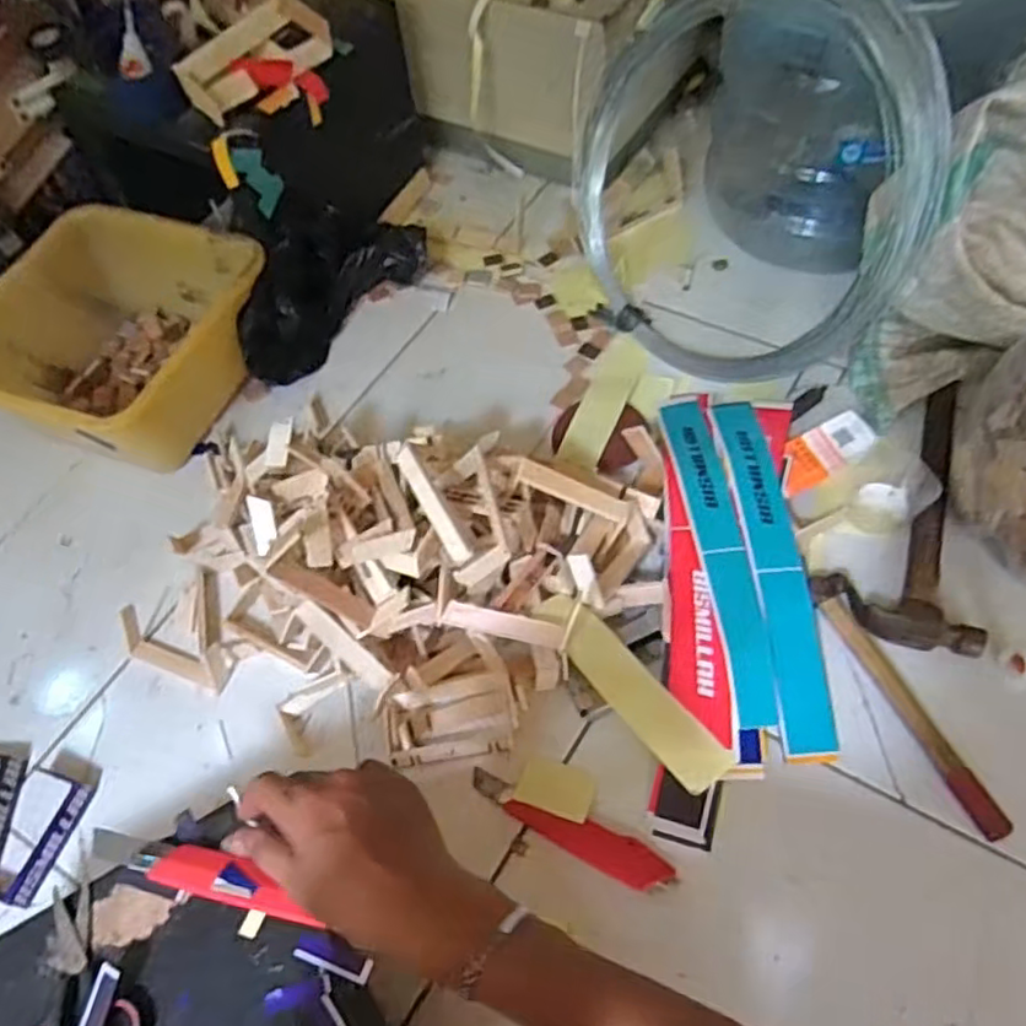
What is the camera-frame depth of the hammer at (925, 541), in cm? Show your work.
Edge pixels: (944, 387), (978, 658)
Actual size across the line of sight ≈ 24.1 cm
Apparent size = √((978 - 944)² + (658 - 387)²) = 273 px
Focal length ≈ 770 px
Distance = focal length · actual size / apparent size = 770 · 24.1 / 273 = 68.0 cm
